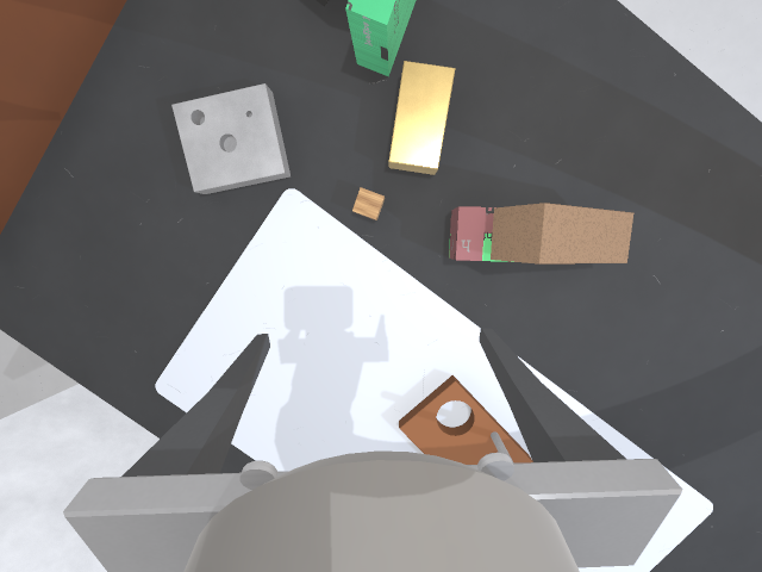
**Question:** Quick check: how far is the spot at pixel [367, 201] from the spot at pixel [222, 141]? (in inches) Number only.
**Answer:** 5.7

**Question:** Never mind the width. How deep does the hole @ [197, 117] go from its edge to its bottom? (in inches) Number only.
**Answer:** 0.6

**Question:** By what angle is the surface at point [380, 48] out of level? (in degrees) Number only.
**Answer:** 90

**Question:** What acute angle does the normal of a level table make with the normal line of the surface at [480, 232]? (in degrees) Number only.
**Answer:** 0

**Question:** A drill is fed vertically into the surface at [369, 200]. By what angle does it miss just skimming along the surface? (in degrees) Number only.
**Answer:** 90

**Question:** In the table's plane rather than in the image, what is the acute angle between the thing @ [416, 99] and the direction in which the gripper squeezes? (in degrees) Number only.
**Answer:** 80

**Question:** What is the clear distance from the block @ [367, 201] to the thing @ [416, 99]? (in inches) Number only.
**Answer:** 1.1

